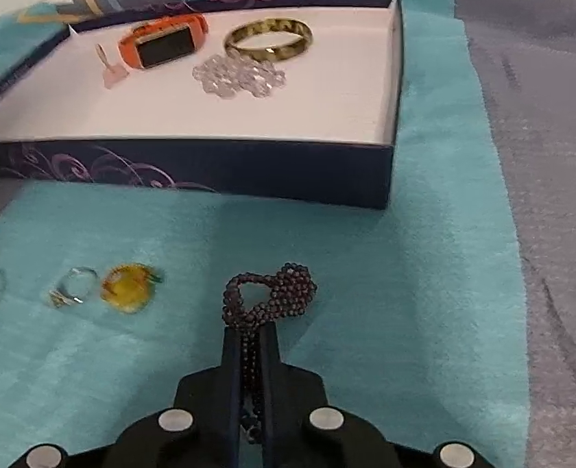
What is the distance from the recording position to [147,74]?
27.2cm

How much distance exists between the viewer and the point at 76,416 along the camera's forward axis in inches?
4.70

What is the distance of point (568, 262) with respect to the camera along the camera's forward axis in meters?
0.137

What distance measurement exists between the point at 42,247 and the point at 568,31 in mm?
424

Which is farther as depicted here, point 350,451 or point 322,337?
point 322,337

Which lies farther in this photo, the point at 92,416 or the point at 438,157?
the point at 438,157

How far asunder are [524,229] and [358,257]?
0.070 m

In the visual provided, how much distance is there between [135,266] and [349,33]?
0.222 metres

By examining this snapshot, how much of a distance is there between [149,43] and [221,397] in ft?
0.848

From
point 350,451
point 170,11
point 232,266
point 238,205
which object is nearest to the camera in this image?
point 350,451

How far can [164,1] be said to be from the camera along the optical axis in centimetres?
35.8

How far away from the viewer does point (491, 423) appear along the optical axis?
0.105 meters

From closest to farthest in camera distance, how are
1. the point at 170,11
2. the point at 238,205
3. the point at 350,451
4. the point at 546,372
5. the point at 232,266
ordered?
1. the point at 350,451
2. the point at 546,372
3. the point at 232,266
4. the point at 238,205
5. the point at 170,11

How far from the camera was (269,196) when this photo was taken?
0.176 meters

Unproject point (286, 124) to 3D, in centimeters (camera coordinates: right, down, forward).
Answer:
(0.0, -5.6, 20.9)

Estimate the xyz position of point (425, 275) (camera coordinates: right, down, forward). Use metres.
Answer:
(0.049, 0.014, 0.143)

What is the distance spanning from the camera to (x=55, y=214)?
7.44 inches

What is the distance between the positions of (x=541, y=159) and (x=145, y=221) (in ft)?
0.613

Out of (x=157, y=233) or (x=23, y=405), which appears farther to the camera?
(x=157, y=233)

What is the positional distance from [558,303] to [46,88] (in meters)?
0.367

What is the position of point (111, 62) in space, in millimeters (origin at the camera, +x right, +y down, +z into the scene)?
(-140, -140, 298)

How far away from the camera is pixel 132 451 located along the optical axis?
0.210ft

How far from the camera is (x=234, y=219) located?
171mm
